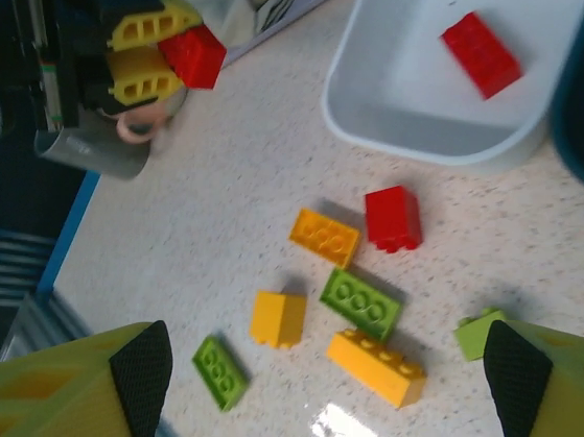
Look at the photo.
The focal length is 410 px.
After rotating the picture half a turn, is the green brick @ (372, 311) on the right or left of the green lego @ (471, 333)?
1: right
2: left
1
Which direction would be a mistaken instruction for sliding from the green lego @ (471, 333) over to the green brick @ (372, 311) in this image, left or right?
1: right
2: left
1
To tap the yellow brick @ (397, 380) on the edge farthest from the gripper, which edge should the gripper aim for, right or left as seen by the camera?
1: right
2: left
1
